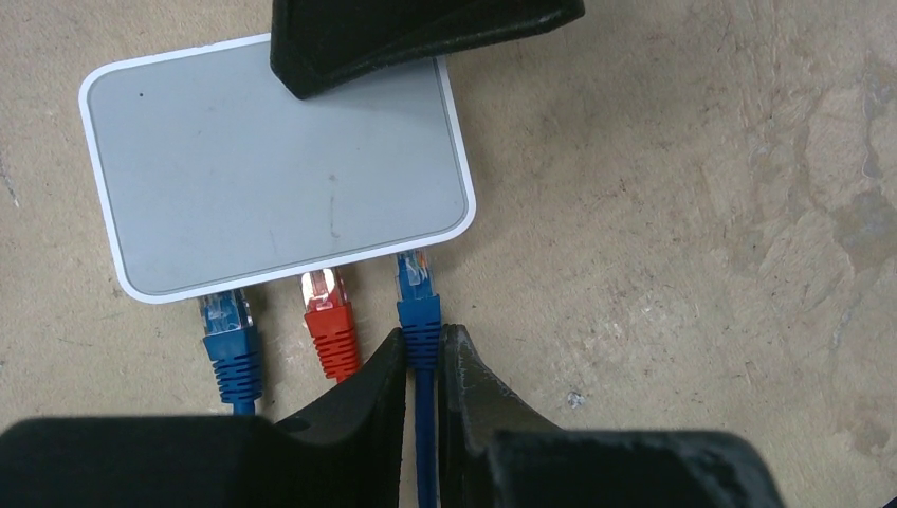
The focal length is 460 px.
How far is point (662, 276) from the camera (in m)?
0.16
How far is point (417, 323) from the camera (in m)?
0.14
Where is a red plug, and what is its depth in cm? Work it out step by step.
Pixel: (328, 318)
Opposite edges: (309, 330), (353, 321)
Size in the image = sqrt((353 - 309)^2 + (330 - 321)^2) = 45 px
Real size: about 1.4 cm
Depth = focal length * real size / size in the image = 460 * 1.4 / 45 = 14.3 cm
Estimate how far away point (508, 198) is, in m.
0.15
